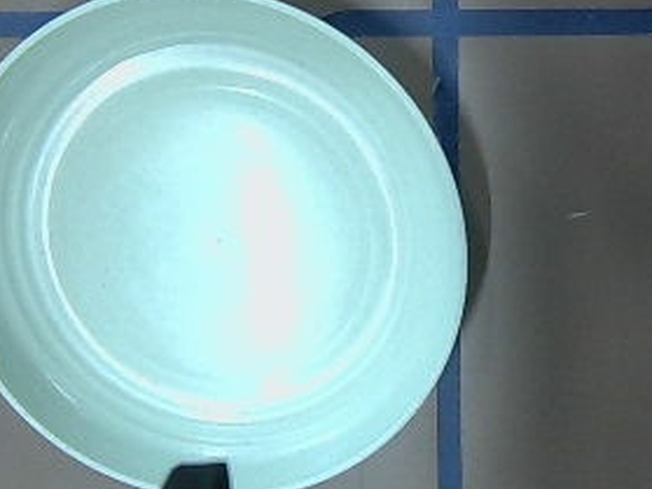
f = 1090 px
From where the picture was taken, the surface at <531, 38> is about 39.5 cm away.
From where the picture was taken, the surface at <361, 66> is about 39.0 cm away.
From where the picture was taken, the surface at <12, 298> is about 44.3 cm away.
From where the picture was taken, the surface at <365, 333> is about 42.8 cm away.
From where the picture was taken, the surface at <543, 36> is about 39.4 cm away.
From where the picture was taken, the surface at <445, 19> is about 39.9 cm away.
